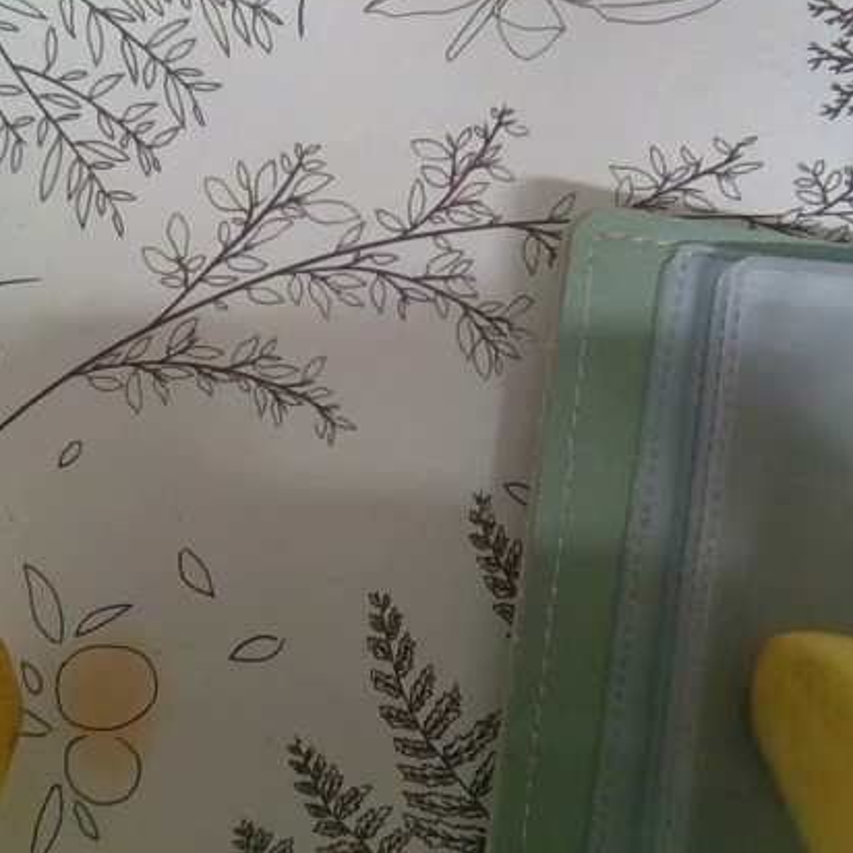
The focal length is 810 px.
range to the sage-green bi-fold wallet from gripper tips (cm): 5.2
